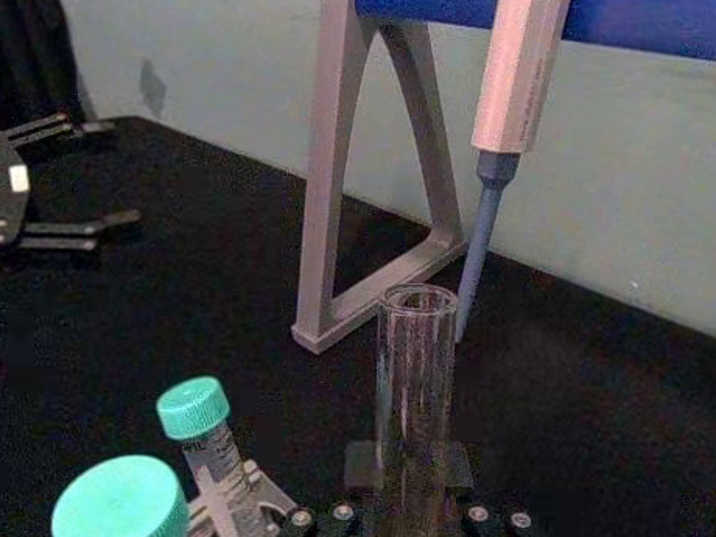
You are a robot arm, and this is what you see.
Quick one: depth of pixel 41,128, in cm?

The distance from the camera to pixel 41,128 is 37.0 centimeters.

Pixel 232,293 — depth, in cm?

The distance from the camera to pixel 232,293 is 46.7 centimeters.

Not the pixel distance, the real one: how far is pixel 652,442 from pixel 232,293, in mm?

From pixel 652,442 to pixel 232,293 it is 301 millimeters.

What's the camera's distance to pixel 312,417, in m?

Measured from the camera, pixel 312,417 is 0.354 meters away.

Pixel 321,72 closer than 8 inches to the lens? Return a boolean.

false

